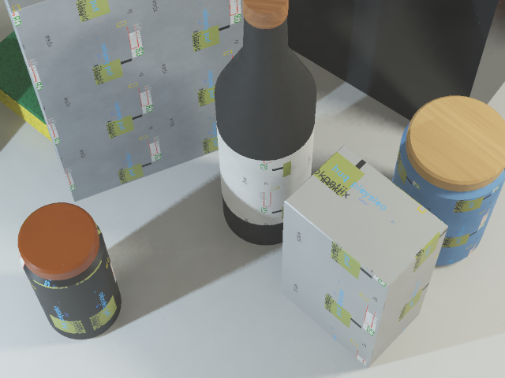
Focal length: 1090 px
distance between the point at (68, 85) and the bottle at pixel (263, 124)	157 millimetres
the point at (271, 217) camera depth	909 millimetres
the bottle at pixel (263, 124) depth	786 millimetres
the box at pixel (357, 253) distance from lens	764 millimetres
